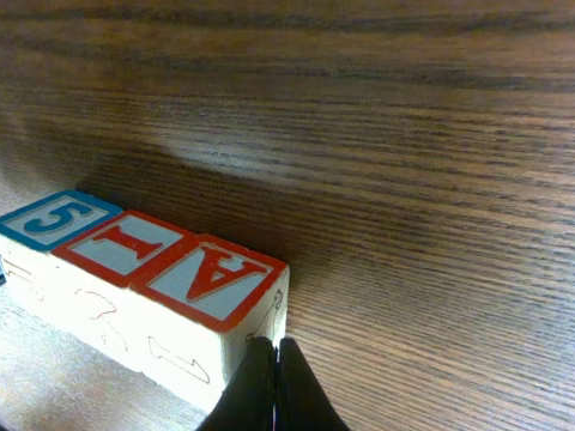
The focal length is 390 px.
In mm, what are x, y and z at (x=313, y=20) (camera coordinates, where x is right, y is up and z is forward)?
(5, 40, 80)

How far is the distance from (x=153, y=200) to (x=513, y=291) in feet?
0.33

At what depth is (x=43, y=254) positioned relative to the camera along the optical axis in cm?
10.5

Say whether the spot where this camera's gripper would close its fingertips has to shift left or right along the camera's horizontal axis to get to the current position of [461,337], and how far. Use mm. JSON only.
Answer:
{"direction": "right", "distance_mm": 45}

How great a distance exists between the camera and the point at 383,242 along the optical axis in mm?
93

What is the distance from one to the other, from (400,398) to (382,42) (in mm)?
92

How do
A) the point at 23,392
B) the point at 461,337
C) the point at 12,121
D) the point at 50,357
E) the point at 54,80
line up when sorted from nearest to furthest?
1. the point at 461,337
2. the point at 54,80
3. the point at 12,121
4. the point at 50,357
5. the point at 23,392

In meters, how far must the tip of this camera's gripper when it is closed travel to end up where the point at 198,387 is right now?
0.02

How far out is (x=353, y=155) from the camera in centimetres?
8.8

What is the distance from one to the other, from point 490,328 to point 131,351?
0.09m

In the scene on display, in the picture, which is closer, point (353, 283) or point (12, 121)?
point (353, 283)

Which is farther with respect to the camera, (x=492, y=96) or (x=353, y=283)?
(x=353, y=283)

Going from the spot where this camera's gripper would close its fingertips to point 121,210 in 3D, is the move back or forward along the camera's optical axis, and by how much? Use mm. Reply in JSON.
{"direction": "forward", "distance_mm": 32}

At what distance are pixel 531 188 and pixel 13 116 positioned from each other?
6.61 inches

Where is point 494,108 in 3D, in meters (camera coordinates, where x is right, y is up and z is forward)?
(0.038, 0.020, 0.072)

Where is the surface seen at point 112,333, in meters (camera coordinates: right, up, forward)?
(-0.049, -0.033, 0.106)

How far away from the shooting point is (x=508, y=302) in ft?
0.28

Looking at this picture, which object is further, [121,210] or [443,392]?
[121,210]

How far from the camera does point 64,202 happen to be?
0.421 feet

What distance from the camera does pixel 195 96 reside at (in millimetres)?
101

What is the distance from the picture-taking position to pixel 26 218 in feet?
0.39

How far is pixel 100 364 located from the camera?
0.627 ft

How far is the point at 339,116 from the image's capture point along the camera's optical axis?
8.6 cm

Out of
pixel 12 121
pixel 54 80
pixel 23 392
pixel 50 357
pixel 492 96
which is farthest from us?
pixel 23 392

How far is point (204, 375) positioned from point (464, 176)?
74mm

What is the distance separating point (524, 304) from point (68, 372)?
230mm

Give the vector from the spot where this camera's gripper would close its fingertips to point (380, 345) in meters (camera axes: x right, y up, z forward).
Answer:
(0.029, 0.000, 0.010)
